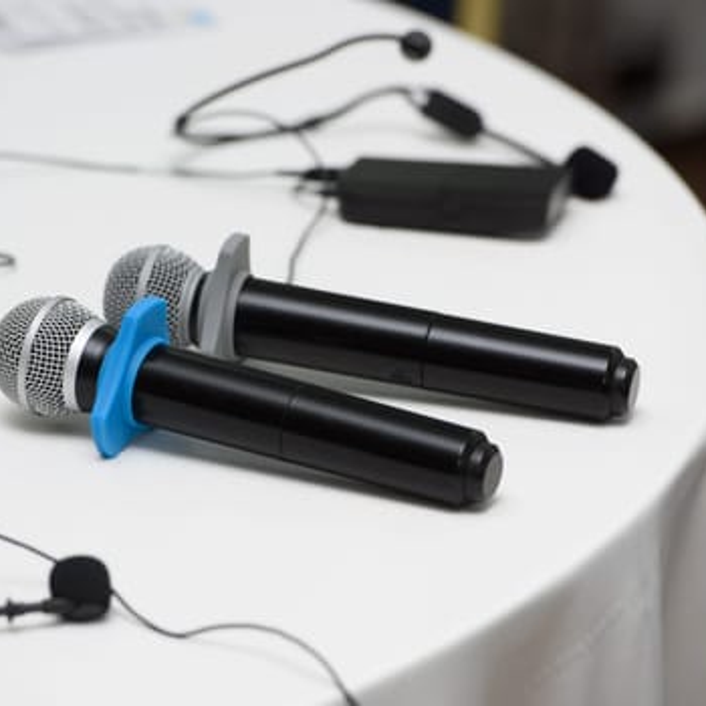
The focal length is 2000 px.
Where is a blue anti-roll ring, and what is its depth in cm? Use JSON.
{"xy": [126, 374], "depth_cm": 83.9}
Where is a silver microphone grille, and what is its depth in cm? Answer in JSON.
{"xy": [37, 351], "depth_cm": 84.7}
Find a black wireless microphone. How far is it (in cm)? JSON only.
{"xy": [372, 337], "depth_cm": 86.6}
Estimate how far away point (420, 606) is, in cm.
75.8
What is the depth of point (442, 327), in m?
0.864
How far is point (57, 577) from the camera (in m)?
0.758
